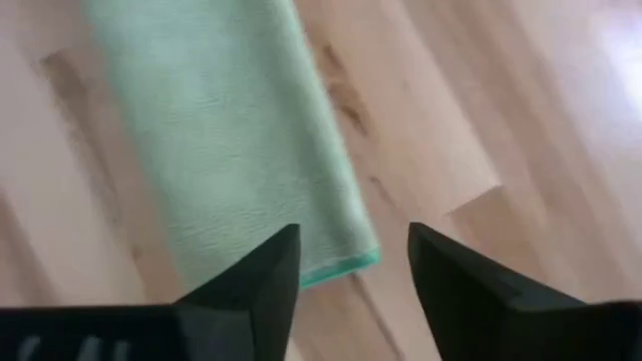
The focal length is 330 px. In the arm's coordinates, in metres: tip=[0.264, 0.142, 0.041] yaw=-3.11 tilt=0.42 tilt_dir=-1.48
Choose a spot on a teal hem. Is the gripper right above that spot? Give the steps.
Teal hem: at (344, 267)
Going straight down, the gripper lands at: (351, 226)
Offset right in the image: about -0.004 m
Offset up in the image: about -0.020 m
Image right, in the arm's axes = (cos(yaw), sin(yaw)) = (cos(-3.11), sin(-3.11)) = (-1.000, -0.032)
Image up, in the arm's axes = (-sin(yaw), cos(yaw)) = (0.032, -1.000)
Move = offset right * image right + offset up * image up = -0.004 * (-1.000, -0.032) + (-0.020) * (0.032, -1.000) = (0.003, 0.020) m
Goal = tip + move = (0.264, 0.142) + (0.003, 0.020) = (0.267, 0.162) m
Distance to move = sqrt(0.003^2 + 0.020^2) = 0.02022 m
Lined up (within 0.02 m)? 0.02022 >= 0.02, so no
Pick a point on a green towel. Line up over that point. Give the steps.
Green towel: at (215, 78)
Going straight down, the gripper lands at: (351, 226)
Offset right in the image: about -0.067 m
Offset up in the image: about 0.072 m
Image right, in the arm's axes = (cos(yaw), sin(yaw)) = (cos(-3.11), sin(-3.11)) = (-1.000, -0.032)
Image up, in the arm's axes = (-sin(yaw), cos(yaw)) = (0.032, -1.000)
Move = offset right * image right + offset up * image up = -0.067 * (-1.000, -0.032) + 0.072 * (0.032, -1.000) = (0.069, -0.070) m
Goal = tip + move = (0.264, 0.142) + (0.069, -0.070) = (0.333, 0.072) m
Distance to move = sqrt(0.069^2 + (-0.070)^2) = 0.098 m
Already lined up (within 0.02 m)? 0.098 >= 0.02, so no
